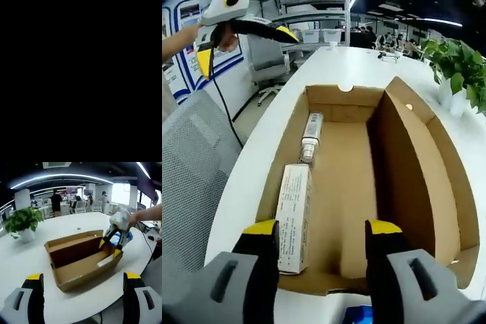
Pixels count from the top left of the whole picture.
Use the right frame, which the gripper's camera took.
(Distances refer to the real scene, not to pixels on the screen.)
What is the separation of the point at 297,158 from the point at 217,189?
0.19m

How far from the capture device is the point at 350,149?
0.26m

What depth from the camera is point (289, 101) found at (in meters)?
0.37

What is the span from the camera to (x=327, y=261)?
5.81 inches

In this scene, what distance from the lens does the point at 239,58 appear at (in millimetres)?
1303

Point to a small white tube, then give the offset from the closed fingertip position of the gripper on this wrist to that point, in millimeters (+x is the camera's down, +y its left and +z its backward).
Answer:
(311,135), offset (-98, 30, -109)

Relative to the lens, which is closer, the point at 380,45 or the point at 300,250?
the point at 300,250

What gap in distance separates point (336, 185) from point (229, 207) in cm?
18.2

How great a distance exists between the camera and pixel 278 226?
0.10 metres

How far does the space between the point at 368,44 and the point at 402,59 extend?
4.964 feet

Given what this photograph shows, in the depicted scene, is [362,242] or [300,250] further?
[362,242]

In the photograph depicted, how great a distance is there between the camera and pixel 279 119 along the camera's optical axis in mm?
321

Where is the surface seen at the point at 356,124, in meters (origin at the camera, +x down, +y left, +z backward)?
(-0.081, -0.070, -0.297)

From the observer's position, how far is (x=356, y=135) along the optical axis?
0.28 metres

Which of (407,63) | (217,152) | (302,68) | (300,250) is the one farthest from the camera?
(407,63)

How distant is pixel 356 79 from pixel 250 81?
201.4 cm

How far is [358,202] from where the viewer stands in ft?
0.64

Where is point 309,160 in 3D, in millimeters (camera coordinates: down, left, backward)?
(-2, 24, -224)

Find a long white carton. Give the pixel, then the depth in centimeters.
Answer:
(293, 216), 12.6 centimeters
